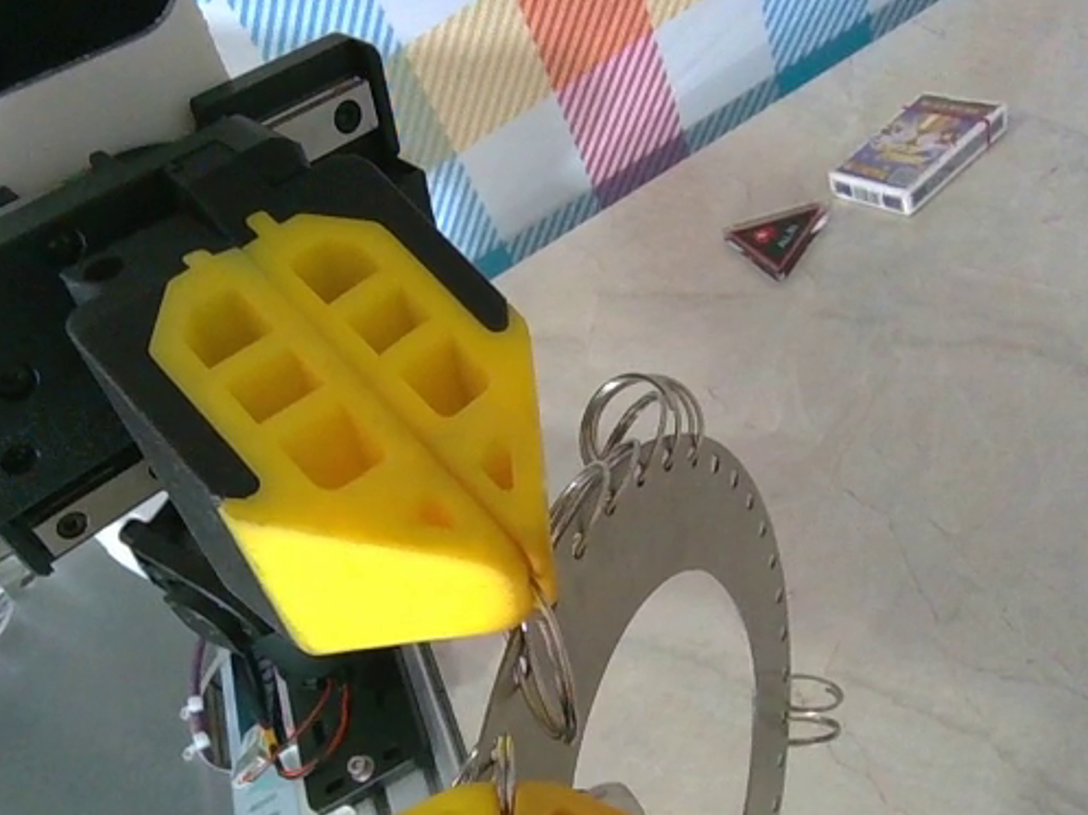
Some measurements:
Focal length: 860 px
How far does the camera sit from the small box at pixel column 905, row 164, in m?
0.520 m
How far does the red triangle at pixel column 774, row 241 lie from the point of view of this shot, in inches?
21.6 in
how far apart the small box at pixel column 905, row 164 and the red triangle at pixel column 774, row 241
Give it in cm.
8.6 cm
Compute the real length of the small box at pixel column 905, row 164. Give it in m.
0.094 m
